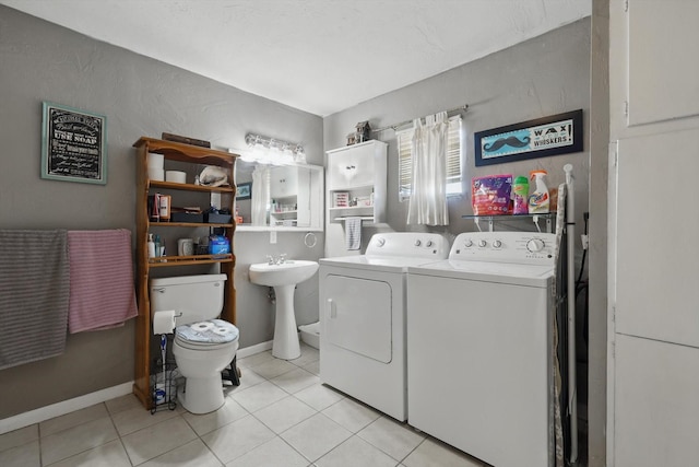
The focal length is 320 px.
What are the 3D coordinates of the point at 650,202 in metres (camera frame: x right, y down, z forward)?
(1.09, -0.11, 1.16)

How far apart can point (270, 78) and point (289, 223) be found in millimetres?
1333

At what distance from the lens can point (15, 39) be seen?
6.22ft

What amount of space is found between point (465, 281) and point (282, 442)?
1326mm

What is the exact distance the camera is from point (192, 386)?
2078mm

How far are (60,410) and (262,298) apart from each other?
1524mm

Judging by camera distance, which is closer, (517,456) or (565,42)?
(517,456)

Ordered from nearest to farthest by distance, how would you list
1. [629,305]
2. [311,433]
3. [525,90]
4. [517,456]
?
[629,305] → [517,456] → [311,433] → [525,90]

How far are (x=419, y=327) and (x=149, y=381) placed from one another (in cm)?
180

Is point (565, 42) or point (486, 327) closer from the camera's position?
point (486, 327)

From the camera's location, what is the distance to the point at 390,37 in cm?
218

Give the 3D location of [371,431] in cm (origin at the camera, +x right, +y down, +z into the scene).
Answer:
(13, 115, 187)

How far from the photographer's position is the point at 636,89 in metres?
1.20

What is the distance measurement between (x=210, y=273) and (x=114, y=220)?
30.2 inches

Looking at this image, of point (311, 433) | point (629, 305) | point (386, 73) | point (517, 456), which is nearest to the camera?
point (629, 305)

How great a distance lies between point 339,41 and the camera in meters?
2.21

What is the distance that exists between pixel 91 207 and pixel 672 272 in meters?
3.04

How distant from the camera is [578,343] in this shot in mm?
1980

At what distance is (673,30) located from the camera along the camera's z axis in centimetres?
112

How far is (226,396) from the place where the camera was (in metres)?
2.27

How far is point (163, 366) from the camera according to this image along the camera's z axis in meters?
2.32

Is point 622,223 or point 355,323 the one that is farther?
point 355,323

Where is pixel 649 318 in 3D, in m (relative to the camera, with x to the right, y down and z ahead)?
(1.09, 0.31, 1.17)
